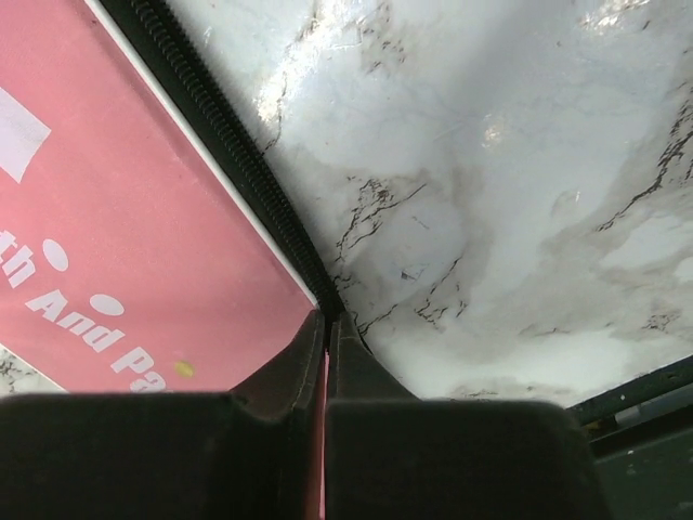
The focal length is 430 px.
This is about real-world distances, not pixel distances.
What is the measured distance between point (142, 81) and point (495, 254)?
11.2 cm

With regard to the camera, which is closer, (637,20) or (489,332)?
(637,20)

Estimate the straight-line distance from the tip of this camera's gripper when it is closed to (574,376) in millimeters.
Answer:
92

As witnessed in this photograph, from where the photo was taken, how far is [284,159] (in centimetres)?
12.8

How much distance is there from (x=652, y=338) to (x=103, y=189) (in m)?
0.184

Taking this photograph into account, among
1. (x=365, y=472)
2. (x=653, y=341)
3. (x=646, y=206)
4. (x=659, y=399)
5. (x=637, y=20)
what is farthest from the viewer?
(x=659, y=399)

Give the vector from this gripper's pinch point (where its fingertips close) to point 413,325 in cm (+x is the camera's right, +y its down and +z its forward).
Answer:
(2.9, 0.3, 0.5)

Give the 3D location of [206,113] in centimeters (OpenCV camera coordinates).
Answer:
(-3.9, -4.1, 11.4)

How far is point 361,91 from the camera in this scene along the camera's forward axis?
0.113 metres

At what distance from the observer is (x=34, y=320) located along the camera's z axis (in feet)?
0.551

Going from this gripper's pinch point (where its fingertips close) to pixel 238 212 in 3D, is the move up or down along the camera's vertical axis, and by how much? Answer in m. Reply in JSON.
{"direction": "up", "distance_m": 0.035}

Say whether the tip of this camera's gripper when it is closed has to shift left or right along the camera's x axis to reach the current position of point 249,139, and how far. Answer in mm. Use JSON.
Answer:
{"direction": "left", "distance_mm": 23}

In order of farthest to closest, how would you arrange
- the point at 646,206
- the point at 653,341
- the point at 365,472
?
the point at 653,341
the point at 646,206
the point at 365,472

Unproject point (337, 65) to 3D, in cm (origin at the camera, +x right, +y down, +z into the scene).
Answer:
(-0.3, -5.2, 11.0)

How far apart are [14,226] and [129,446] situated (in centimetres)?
15.3

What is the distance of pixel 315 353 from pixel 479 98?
0.077 m

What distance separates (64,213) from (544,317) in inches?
6.44

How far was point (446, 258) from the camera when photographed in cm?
13.6

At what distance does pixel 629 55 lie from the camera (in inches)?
3.86

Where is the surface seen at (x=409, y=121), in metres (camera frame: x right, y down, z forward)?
(0.016, -0.039, 0.115)

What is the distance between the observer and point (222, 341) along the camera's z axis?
162 millimetres

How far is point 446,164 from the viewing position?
0.392 ft

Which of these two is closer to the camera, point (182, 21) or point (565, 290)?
point (182, 21)

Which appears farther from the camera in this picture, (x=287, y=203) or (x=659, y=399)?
(x=659, y=399)

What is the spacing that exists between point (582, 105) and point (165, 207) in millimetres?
122

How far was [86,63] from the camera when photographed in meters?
0.111

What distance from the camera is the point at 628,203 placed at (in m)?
0.117
